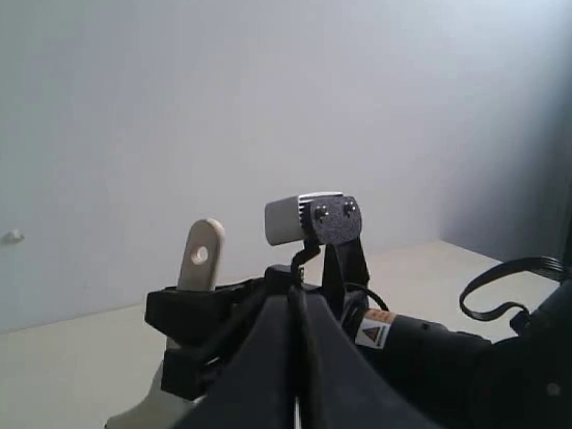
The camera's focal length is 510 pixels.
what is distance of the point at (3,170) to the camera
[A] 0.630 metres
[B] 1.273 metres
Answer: [A] 0.630 metres
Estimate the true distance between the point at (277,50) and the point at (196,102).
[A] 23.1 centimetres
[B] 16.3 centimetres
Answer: [B] 16.3 centimetres
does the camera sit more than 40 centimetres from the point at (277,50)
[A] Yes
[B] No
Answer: [A] Yes
